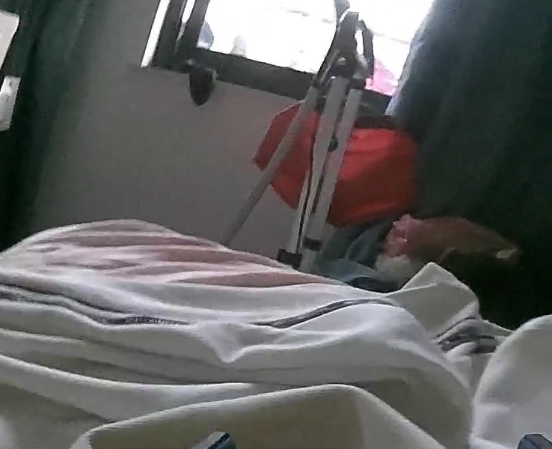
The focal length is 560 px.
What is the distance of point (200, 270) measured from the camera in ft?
1.974

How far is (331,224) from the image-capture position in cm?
147.1

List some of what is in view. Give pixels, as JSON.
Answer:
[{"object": "crumpled white cotton garment", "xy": [300, 446]}]

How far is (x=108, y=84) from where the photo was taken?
1816 millimetres

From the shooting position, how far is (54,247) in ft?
1.980

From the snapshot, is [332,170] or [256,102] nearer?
[332,170]

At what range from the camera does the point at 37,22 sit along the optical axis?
172.5cm

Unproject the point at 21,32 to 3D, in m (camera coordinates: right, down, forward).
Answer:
(-0.887, -0.672, 1.700)

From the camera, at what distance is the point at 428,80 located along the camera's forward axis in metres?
1.599

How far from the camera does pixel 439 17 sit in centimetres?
156.7

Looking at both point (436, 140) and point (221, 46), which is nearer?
point (436, 140)

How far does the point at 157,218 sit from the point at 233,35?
676mm

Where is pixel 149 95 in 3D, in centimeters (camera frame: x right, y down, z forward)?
(-42.6, -43.3, 180.4)

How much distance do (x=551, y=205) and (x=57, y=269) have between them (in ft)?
4.885

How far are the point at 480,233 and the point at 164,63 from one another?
1.176 metres

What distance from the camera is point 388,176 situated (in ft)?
4.646

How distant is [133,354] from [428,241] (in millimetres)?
1216

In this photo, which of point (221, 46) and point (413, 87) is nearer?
point (413, 87)
